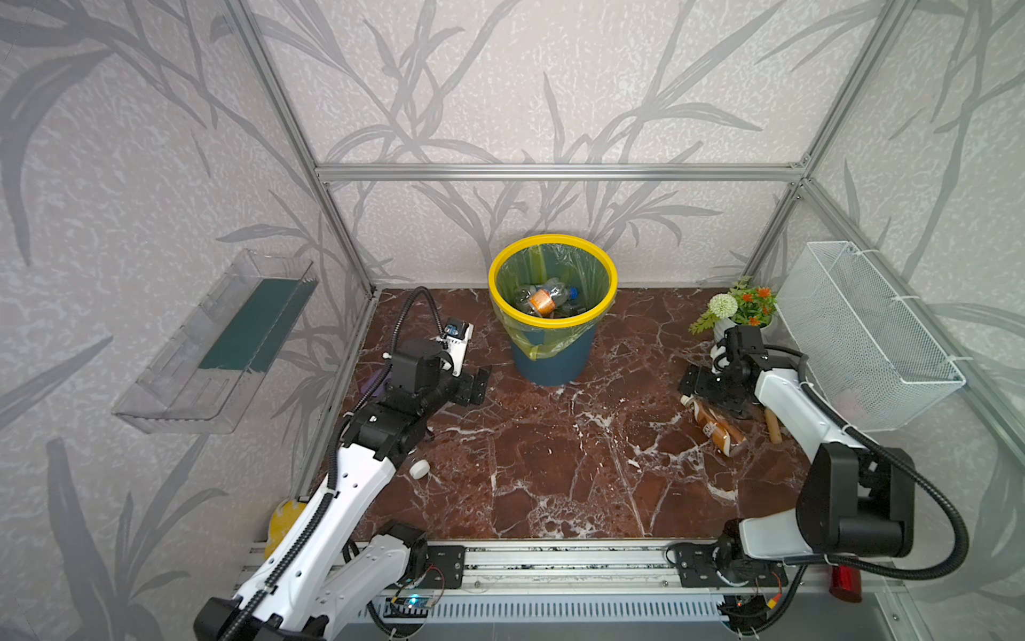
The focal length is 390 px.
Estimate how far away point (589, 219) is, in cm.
111.2
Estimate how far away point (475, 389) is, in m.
0.682
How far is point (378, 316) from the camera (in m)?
1.170
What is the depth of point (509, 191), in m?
1.039
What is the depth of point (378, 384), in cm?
55.5
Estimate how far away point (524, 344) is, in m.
0.865
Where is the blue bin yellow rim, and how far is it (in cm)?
(549, 351), 82.5 cm
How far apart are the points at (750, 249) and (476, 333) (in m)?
0.860
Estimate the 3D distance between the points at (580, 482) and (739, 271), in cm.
84.3
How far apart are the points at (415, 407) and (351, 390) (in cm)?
56.0
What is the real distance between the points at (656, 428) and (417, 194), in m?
0.849
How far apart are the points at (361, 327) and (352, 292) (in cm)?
10.9
